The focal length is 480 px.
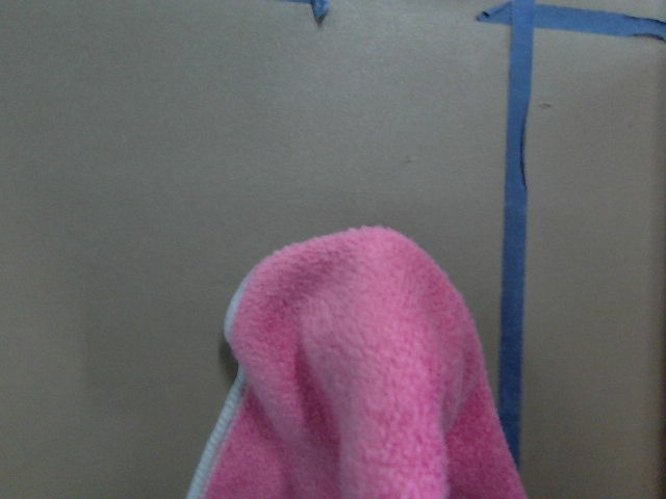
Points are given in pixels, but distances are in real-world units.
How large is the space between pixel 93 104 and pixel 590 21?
8.08 inches

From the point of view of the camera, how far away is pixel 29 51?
0.592 feet

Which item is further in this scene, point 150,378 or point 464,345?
point 150,378

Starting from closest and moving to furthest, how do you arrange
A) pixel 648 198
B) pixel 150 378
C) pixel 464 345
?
pixel 464 345, pixel 150 378, pixel 648 198

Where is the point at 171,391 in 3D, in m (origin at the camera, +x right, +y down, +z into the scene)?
(-0.062, 0.055, 0.182)

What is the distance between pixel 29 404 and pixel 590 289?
224 mm

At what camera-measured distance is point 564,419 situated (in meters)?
0.197

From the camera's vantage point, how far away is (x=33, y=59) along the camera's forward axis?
7.10 inches

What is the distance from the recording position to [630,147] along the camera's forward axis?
203 mm

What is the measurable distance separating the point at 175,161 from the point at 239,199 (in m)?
0.028

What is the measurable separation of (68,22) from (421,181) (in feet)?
0.489

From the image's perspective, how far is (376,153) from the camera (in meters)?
0.192

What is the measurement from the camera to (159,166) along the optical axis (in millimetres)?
184

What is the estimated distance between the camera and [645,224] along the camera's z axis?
0.665ft

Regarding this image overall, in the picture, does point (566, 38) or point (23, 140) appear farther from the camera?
point (566, 38)

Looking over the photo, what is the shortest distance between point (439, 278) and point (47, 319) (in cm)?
14.5

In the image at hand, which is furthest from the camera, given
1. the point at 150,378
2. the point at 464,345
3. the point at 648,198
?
the point at 648,198

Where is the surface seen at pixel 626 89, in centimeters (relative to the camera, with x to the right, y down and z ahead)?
(12.4, -6.7, 20.4)

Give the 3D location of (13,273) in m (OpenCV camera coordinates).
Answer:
(-0.119, 0.010, 0.178)

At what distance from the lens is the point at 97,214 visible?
0.595 ft

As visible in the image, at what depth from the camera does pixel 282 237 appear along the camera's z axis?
18.8 centimetres

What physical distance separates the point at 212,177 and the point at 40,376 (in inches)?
3.86

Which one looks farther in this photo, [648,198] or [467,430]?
[648,198]
